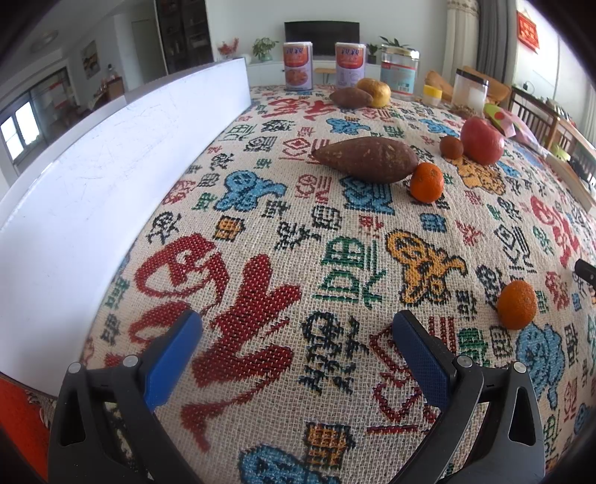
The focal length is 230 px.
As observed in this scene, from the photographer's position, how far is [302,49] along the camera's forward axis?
1.117ft

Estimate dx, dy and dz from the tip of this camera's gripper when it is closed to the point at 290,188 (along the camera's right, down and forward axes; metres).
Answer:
(-0.003, -0.082, 0.052)

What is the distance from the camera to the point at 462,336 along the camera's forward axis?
0.095 m

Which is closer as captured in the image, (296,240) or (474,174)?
(296,240)

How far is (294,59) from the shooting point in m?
0.359

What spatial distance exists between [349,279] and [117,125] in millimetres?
194

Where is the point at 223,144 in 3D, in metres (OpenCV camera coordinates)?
(-0.087, -0.125, 0.252)

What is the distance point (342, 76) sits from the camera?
0.369 metres

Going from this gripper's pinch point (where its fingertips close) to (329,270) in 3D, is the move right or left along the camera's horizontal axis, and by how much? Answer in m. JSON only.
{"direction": "right", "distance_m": 0.020}

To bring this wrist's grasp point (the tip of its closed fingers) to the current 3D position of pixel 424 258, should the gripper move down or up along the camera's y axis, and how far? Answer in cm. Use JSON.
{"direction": "up", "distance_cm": 2.7}

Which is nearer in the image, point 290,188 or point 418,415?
point 418,415

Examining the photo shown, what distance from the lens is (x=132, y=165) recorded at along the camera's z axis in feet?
0.462

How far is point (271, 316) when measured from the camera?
115mm

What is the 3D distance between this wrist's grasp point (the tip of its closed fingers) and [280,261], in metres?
0.028

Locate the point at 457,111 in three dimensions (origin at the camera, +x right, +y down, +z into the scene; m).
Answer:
(0.368, -0.307, 0.355)

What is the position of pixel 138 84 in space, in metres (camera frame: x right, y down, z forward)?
(-2.722, -2.833, 2.546)

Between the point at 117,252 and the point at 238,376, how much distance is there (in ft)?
0.432

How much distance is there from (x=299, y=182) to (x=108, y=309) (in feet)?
0.588

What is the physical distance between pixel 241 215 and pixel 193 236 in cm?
3.9

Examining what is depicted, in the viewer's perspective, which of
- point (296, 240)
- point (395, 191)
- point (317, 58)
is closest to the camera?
point (296, 240)

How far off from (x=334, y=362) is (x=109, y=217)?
17.5cm

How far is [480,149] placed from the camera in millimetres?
194

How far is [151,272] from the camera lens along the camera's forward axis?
136mm

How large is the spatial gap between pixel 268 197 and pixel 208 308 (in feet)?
0.316

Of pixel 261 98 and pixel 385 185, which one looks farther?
pixel 261 98

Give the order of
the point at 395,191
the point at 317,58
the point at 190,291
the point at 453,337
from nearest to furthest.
the point at 453,337
the point at 190,291
the point at 395,191
the point at 317,58

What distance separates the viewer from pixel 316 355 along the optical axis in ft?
0.331
